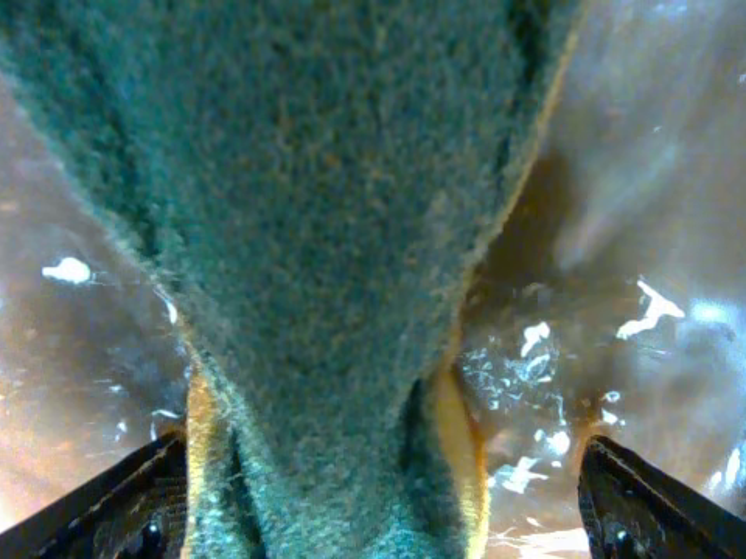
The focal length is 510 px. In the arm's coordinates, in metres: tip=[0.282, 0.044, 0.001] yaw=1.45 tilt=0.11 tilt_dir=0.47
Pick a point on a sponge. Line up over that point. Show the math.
Sponge: at (289, 138)
Where the gripper would land: (383, 462)
Gap right in the image ~ -0.012 m
Gap up in the image ~ 0.062 m
Image right, in the arm's axes = (cos(yaw), sin(yaw)) = (cos(1.45), sin(1.45)) = (0.121, 0.993)
Image up, in the arm's axes = (-sin(yaw), cos(yaw)) = (-0.993, 0.121)
Move = gap right * image right + gap up * image up = -0.012 * (0.121, 0.993) + 0.062 * (-0.993, 0.121) = (-0.063, -0.004) m
Target = tip + move = (0.282, 0.044) + (-0.063, -0.004) = (0.219, 0.040) m
Length of the move = sqrt((-0.063)**2 + (-0.004)**2) = 0.063 m
Lined up to begin with (within 0.02 m)? 0.063 >= 0.02, so no
